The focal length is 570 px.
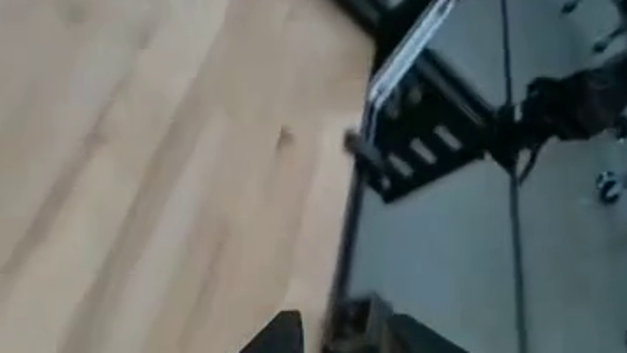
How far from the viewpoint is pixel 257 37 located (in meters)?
0.570

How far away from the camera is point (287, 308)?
43.6cm

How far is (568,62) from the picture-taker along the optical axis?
4.623 metres

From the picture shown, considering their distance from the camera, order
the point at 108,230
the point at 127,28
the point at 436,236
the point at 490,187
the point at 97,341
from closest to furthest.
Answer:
the point at 97,341, the point at 108,230, the point at 127,28, the point at 436,236, the point at 490,187

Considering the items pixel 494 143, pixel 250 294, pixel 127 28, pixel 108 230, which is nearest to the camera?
pixel 108 230

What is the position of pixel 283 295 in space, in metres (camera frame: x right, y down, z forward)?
(-0.024, 0.094, 0.440)

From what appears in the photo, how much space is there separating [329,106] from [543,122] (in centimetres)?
34.9

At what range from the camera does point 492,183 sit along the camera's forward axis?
287.0cm

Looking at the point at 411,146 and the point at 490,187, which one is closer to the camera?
the point at 411,146

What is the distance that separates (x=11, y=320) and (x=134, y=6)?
280 mm

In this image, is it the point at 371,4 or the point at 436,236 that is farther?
the point at 436,236

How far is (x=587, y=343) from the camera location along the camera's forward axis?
2.818m

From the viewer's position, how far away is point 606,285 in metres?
3.332

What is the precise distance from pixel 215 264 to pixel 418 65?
454 mm

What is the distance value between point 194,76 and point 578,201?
11.744 feet

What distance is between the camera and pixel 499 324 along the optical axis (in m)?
2.339

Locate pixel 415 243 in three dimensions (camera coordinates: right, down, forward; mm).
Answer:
(385, 256, 2171)

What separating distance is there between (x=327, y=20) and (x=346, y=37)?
3.2 cm

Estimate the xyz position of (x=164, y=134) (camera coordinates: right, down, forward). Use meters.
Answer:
(-0.114, -0.032, 0.431)

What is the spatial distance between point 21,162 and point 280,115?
9.94 inches

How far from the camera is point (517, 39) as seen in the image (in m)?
3.992

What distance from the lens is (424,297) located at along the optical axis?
6.737 ft
